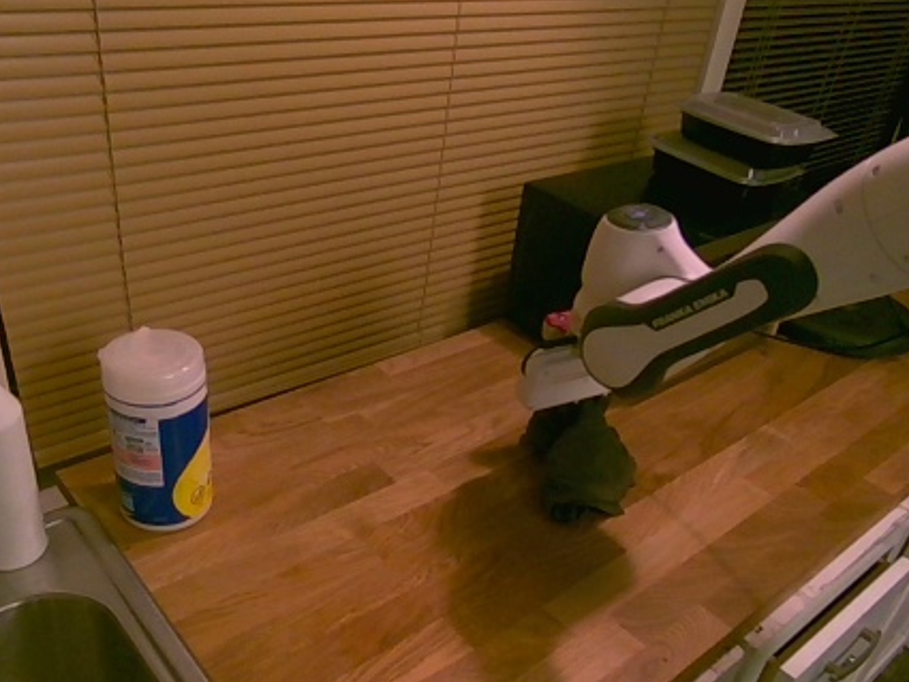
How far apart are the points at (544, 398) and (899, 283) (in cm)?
42.3
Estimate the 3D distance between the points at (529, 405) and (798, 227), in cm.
39.9
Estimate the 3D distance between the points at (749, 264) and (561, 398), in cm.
35.9
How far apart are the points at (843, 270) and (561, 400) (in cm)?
40.8
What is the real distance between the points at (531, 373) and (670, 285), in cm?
20.2
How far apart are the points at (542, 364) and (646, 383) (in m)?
0.183
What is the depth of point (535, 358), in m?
0.983
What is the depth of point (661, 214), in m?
0.881
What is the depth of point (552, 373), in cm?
98.9
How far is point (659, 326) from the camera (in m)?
0.777
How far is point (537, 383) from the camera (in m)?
0.994
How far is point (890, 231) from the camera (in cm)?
63.0
